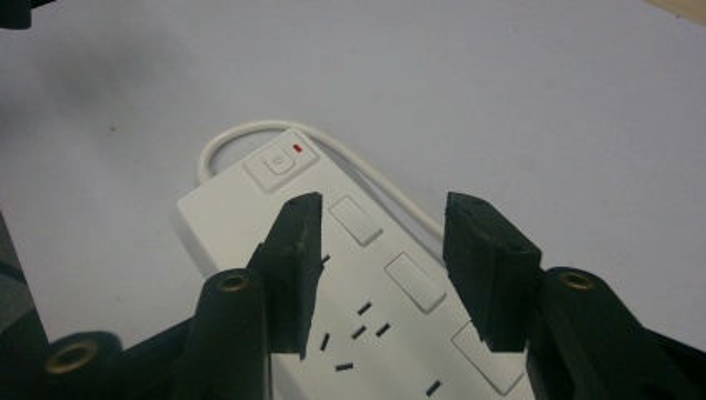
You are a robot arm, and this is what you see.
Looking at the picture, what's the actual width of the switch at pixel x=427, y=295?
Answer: around 1.3 cm
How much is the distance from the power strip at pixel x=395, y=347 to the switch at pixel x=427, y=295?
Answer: around 2.7 cm
